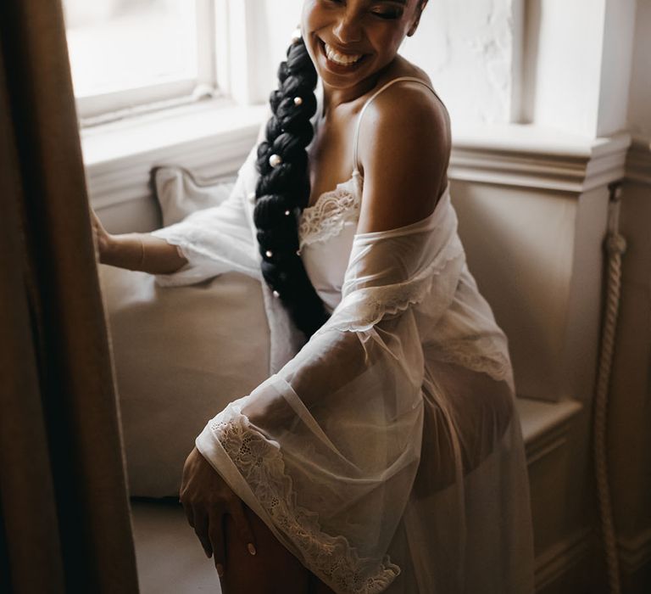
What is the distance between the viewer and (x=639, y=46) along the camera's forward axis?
1881 millimetres

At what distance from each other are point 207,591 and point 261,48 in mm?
1289

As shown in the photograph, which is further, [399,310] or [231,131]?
[231,131]

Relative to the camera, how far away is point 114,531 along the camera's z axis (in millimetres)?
946

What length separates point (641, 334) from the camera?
2.03m

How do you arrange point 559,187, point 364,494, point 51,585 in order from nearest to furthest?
point 51,585 < point 364,494 < point 559,187

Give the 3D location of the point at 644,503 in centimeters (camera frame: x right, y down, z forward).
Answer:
(72, 47, 215)

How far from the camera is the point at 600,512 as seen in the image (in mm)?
2172

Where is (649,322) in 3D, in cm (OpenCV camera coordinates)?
(68, 5, 201)

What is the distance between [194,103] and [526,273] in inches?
35.4

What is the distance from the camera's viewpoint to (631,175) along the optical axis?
76.9 inches

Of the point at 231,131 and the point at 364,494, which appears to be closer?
the point at 364,494

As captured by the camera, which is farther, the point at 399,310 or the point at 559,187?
the point at 559,187

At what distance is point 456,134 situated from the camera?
6.38 feet

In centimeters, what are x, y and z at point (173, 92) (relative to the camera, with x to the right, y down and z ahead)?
(-36, -49, 228)

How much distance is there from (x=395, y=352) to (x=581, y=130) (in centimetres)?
71

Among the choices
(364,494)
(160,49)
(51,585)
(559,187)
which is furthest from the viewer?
(160,49)

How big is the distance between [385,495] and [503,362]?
1.30 feet

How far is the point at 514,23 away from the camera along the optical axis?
189 centimetres

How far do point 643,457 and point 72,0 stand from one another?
5.27 ft

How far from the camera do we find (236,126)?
6.91 ft

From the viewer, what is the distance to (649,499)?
2152 millimetres

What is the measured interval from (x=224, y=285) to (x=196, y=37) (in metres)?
0.78
